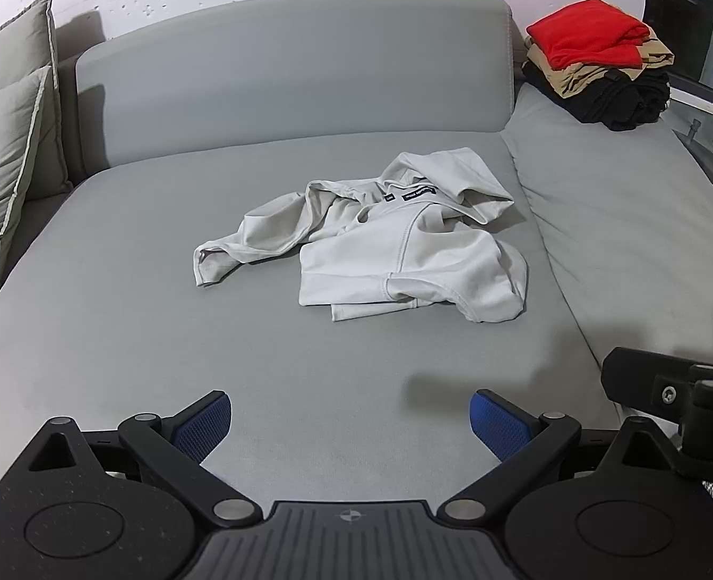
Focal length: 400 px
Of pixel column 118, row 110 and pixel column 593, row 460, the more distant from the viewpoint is pixel column 118, row 110.
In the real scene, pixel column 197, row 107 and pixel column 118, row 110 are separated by 192 mm, point to point.
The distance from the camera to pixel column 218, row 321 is 371 mm.
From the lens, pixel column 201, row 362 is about 339 mm away.
